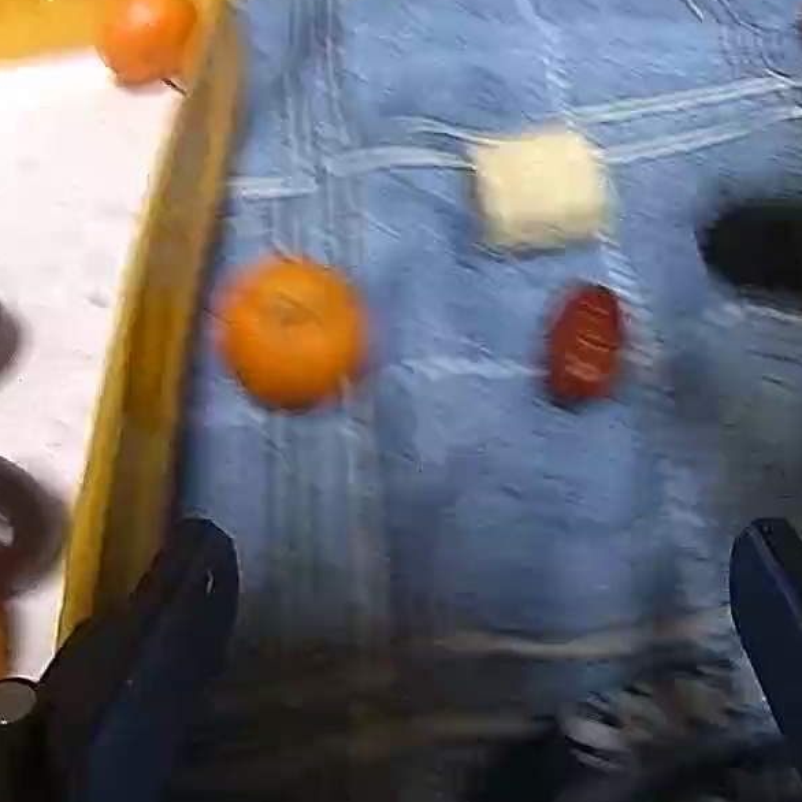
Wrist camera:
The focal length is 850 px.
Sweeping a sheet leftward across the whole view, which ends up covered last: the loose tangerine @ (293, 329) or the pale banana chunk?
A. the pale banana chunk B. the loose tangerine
B.
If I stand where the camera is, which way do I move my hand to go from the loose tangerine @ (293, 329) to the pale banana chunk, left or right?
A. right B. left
A.
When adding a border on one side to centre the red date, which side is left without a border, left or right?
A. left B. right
A.
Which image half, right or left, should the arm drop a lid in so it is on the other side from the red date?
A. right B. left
B.
